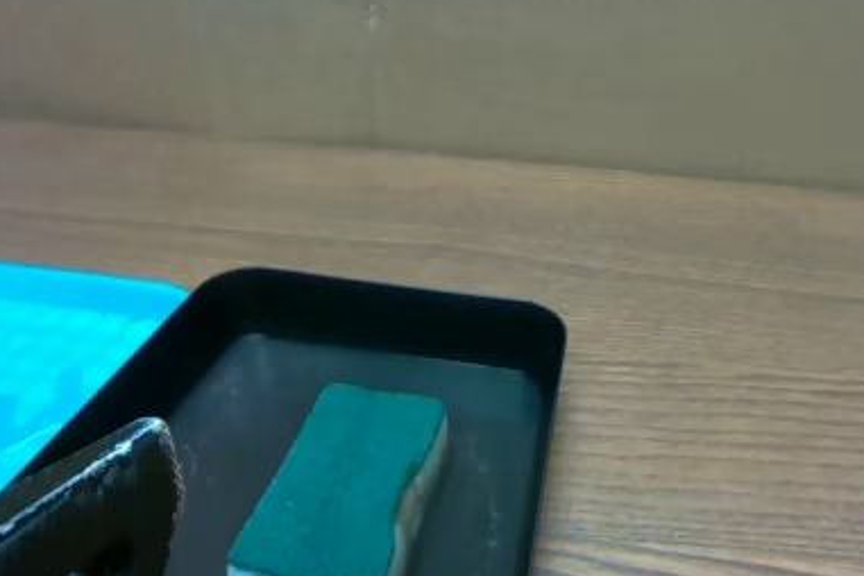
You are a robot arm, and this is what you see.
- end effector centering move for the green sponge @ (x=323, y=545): 0.071 m to the left, 0.145 m down
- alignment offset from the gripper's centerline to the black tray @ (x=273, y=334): 0.138 m to the left, 0.162 m down
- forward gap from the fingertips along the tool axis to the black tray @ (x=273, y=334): 0.254 m
